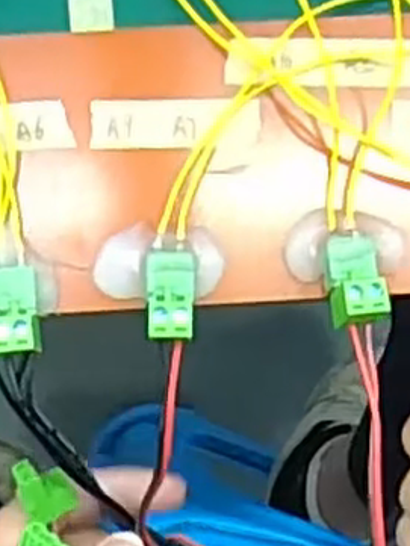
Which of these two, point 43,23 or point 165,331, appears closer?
point 165,331

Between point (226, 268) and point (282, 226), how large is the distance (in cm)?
1.8

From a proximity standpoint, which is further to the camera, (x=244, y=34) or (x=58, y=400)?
(x=58, y=400)

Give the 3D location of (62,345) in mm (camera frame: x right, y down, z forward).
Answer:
(-145, 74, 1044)

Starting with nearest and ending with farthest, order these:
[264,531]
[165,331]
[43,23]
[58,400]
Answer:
[165,331], [43,23], [264,531], [58,400]

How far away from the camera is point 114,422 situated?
100.2cm

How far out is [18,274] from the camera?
10.15 inches

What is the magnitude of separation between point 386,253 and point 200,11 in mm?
80

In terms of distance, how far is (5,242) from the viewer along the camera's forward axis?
10.29 inches

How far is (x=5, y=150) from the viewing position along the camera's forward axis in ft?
0.868

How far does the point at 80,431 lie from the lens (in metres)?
1.059

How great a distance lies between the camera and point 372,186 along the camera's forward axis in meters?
0.271

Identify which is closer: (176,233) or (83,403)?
(176,233)

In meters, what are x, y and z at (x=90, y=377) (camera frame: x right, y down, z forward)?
(-0.118, 0.107, 1.054)

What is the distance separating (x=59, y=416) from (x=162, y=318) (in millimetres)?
822

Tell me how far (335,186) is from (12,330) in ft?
0.294

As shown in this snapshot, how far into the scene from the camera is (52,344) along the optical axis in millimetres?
1037

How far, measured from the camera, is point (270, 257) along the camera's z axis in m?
0.266

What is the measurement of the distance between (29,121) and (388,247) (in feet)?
0.320

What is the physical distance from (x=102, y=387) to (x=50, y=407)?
0.057m

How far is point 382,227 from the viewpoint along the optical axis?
268 mm

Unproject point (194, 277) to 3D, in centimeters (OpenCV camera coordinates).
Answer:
(-0.3, 0.1, 25.8)

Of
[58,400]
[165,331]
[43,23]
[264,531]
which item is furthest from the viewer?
[58,400]
